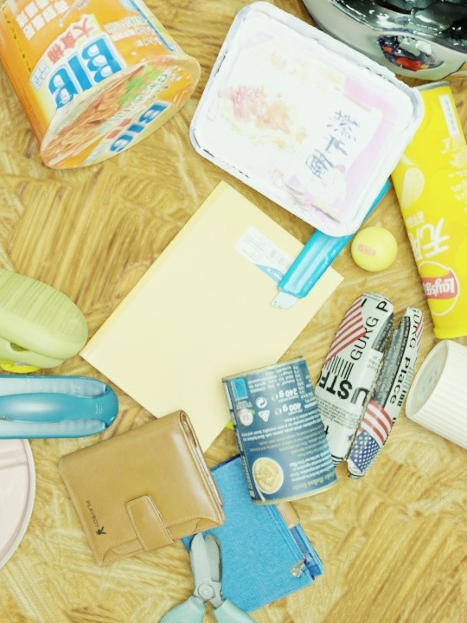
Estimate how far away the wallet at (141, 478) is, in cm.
70.4
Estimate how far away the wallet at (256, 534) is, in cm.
72.3
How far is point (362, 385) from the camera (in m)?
0.673
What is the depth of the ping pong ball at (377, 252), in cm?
70.9
